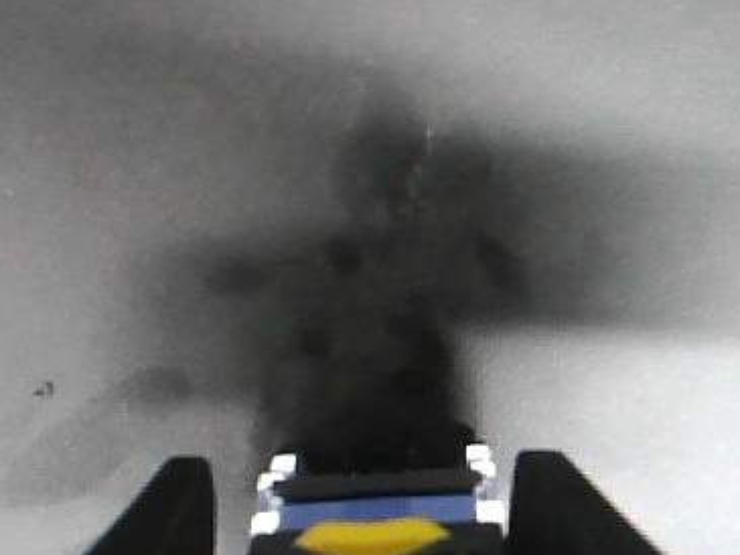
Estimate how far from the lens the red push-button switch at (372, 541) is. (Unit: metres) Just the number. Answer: 0.102
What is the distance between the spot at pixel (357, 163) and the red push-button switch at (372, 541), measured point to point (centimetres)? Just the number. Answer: 5.5
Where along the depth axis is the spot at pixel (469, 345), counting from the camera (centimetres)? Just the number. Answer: 14.3
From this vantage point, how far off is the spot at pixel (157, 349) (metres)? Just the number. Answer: 0.141
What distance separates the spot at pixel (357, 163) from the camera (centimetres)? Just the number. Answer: 13.7
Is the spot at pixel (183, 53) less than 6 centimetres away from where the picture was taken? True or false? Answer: false
